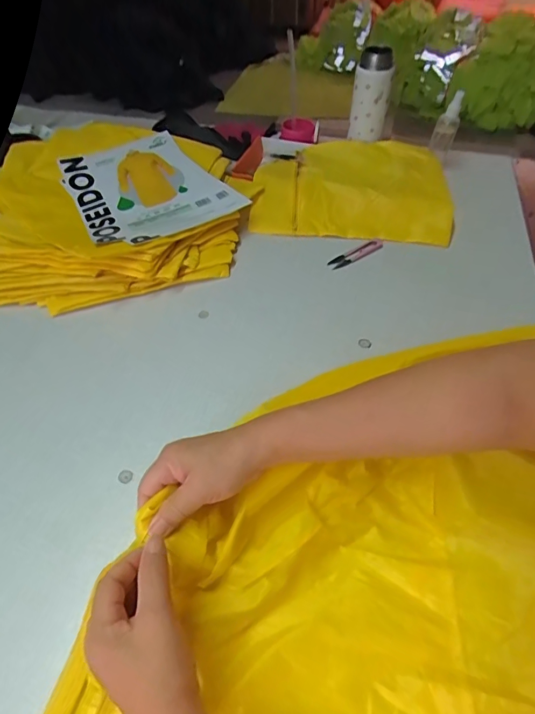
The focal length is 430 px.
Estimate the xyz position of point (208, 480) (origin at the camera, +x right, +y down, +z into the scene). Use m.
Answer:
(-0.046, 0.095, 0.329)

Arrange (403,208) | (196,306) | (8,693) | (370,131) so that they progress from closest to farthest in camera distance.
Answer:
(8,693) < (196,306) < (403,208) < (370,131)

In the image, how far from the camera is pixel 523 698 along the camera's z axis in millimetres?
312

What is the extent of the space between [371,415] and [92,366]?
359 millimetres

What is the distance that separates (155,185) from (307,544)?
629 mm

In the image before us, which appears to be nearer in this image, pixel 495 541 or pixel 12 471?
pixel 495 541

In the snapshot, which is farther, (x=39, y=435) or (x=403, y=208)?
(x=403, y=208)

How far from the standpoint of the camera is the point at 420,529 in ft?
1.30

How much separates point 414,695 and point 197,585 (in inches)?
7.26

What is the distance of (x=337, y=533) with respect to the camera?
1.290ft

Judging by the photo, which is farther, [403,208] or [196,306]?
[403,208]

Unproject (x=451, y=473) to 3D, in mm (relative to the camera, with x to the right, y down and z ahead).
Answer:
(173, 109, 402)

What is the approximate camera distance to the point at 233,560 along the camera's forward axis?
0.36 metres

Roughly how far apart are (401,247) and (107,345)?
0.48 meters

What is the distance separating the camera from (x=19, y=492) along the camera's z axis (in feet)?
1.43

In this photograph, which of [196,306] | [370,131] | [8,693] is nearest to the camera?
[8,693]

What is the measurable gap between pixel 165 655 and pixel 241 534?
0.12 meters

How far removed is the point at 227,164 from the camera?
0.78 m

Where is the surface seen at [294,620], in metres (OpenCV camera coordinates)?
(0.022, 0.214, 0.347)

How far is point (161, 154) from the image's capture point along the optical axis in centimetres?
77.6

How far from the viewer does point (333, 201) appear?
2.340 feet

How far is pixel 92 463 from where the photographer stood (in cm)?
45.5

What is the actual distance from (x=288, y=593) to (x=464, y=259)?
0.58m
